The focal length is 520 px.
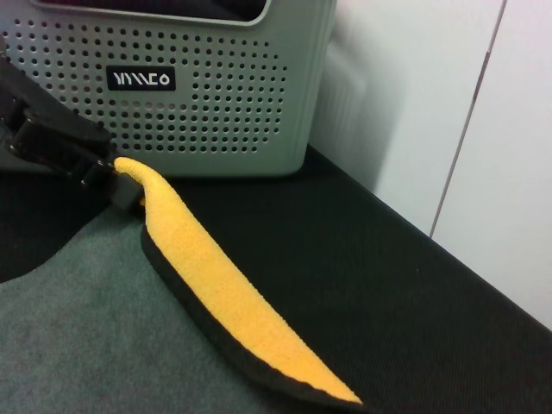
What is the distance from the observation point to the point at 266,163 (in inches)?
21.14

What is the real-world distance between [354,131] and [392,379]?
359mm

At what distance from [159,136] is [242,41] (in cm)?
11.6

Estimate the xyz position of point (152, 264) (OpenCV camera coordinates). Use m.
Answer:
(-0.090, 0.038, 0.362)

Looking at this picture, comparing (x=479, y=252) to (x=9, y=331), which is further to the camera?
(x=479, y=252)

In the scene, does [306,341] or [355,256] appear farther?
[355,256]

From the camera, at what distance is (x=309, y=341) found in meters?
0.34

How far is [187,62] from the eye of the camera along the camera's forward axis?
0.45 meters

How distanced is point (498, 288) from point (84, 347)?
34.3 cm

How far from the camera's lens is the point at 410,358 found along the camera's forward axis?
34.3 centimetres

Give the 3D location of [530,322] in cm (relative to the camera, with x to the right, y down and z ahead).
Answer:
(18.9, 8.6, 40.3)

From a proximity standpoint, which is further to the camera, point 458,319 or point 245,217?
point 245,217

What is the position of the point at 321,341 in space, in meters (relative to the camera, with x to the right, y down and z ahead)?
(0.026, 0.087, 0.344)

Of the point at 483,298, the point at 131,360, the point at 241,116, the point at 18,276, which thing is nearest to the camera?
the point at 131,360

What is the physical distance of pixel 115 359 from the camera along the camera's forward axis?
0.954ft

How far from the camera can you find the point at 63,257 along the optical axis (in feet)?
1.22

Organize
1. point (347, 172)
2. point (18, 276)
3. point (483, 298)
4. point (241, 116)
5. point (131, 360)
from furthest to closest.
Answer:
point (347, 172)
point (241, 116)
point (483, 298)
point (18, 276)
point (131, 360)

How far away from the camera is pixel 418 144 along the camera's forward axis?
0.53 metres

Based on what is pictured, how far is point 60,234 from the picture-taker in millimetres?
403

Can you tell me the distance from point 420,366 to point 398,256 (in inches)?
5.30

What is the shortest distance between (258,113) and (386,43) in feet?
0.54

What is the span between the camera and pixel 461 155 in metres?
0.48

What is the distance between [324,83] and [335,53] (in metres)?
0.04
